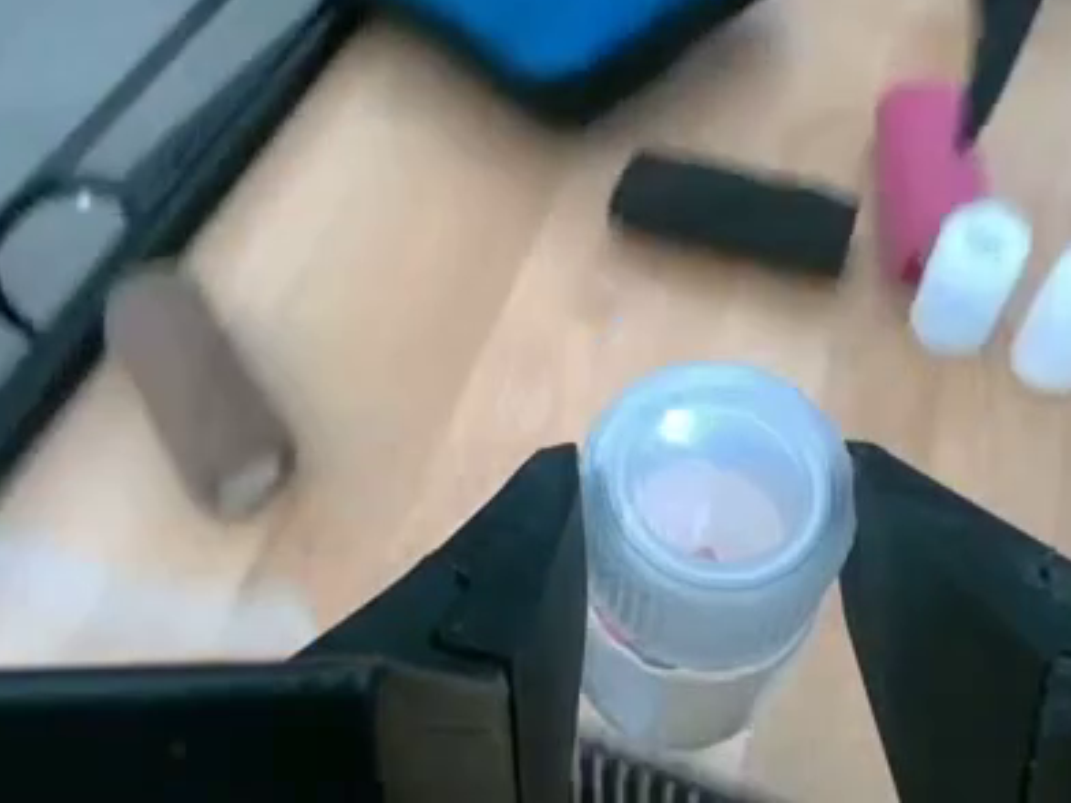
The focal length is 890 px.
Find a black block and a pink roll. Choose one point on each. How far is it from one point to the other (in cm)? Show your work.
Black block: pixel (736, 211), depth ≈ 37.5 cm
Pink roll: pixel (924, 167), depth ≈ 38.2 cm
Gap across the image ≈ 8.5 cm
Depth gap = 38.2 − 37.5 = 0.7 cm
Total distance = √(gap across the image² + depth gap²) = √(8.5² + 0.7²) = 8.5 cm
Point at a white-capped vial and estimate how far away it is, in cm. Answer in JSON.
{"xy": [695, 536], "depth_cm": 9.6}
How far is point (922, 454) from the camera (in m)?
0.34
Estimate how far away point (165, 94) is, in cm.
187.4
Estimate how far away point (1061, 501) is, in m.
0.33
